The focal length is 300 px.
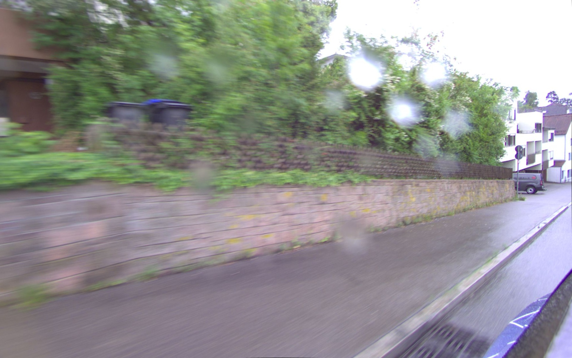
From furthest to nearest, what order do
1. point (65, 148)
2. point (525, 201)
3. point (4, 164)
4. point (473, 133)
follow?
point (525, 201) → point (473, 133) → point (65, 148) → point (4, 164)

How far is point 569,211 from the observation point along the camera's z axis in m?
12.9

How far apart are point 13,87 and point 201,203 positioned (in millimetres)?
7315

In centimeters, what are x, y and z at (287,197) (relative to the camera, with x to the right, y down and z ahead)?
(10, 35, 502)

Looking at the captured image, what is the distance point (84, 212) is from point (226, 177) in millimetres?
1740

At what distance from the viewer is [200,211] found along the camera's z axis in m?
4.00

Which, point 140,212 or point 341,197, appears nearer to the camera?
point 140,212

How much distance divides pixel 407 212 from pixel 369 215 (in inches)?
73.1

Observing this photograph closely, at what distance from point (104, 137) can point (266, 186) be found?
233 cm

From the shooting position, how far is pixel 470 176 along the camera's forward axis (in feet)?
41.6

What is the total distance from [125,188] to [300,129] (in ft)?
12.0

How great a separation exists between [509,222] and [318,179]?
276 inches

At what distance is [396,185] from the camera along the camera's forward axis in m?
7.54

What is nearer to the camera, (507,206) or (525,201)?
(507,206)

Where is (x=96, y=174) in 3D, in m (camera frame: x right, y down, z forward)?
(-2.01, -0.01, 3.19)

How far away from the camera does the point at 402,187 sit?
7.77m

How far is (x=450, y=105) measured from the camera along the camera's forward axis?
11.3 meters

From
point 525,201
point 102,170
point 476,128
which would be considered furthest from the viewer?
point 525,201

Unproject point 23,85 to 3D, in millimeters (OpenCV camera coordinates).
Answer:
(-6764, -2259, 7748)

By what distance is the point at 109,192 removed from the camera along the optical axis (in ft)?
10.9

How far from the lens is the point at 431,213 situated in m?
8.97

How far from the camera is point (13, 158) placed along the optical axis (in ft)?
10.8

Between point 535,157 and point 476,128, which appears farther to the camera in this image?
point 535,157
